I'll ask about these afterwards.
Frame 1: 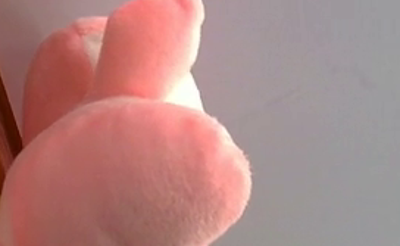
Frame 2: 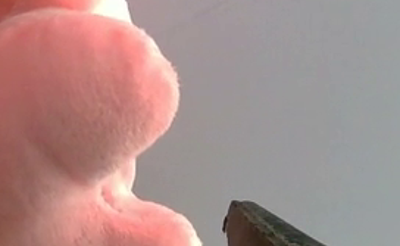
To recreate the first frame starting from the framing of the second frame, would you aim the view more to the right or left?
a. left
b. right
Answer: a
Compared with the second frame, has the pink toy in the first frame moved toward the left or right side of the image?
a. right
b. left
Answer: a
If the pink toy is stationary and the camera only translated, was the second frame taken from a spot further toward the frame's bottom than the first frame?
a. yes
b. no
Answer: a
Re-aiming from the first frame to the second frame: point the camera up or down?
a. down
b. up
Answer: a
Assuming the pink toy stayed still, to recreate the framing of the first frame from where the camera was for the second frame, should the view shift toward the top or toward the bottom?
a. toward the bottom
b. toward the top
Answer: b
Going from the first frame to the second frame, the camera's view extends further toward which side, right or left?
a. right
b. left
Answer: a
